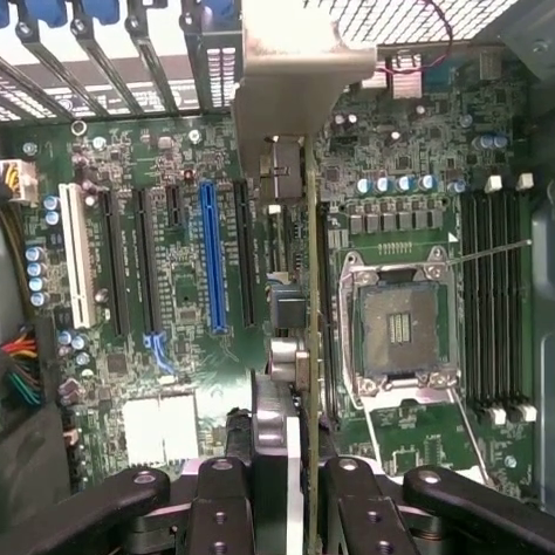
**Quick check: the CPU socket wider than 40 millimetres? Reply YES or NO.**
YES.

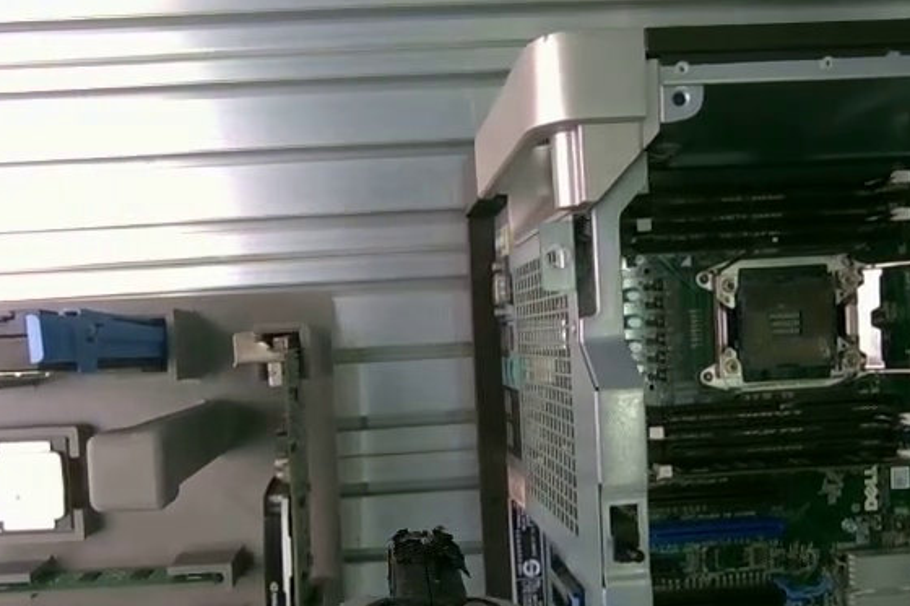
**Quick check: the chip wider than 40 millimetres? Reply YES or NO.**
YES.

